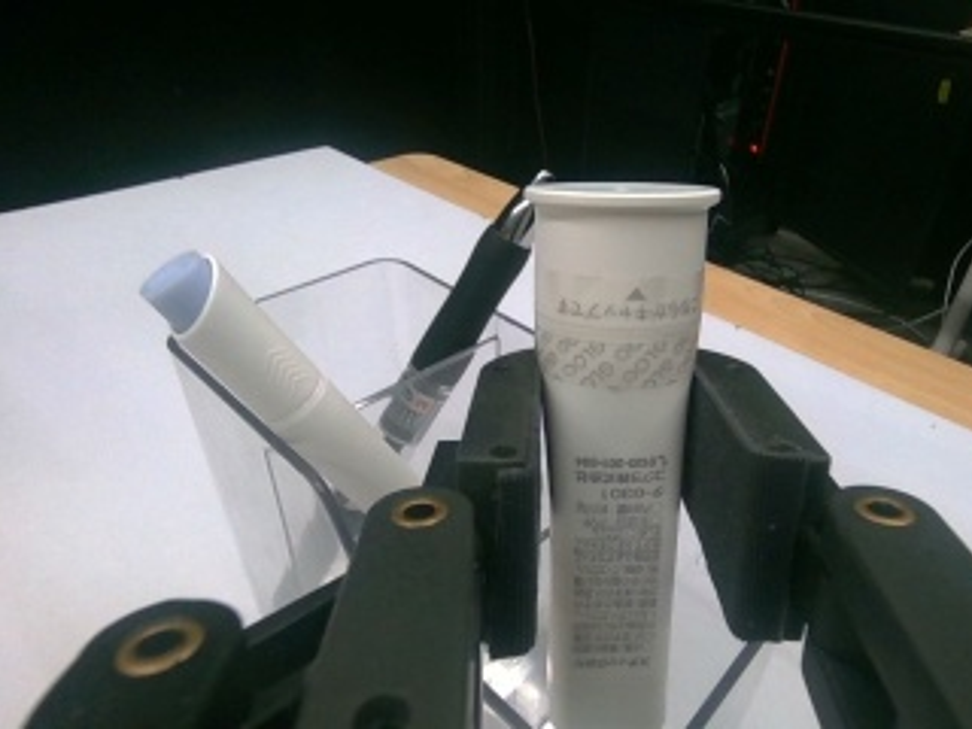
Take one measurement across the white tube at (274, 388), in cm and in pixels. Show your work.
Physical span ≈ 1.2 cm
Edge pixels: (253, 409), (306, 359)
Apparent span = √((306 − 253)² + (409 − 359)²) = 73 px
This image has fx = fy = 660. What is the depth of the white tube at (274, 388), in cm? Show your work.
Depth = focal length × physical span / apparent span = 660 × 1.2 / 73 = 10.8 cm
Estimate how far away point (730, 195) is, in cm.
201.1
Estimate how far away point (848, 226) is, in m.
1.829
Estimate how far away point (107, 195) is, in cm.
45.5
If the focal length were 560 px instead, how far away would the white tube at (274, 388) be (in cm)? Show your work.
Depth = focal length × physical span / apparent span = 560 × 1.2 / 73 = 9.2 cm
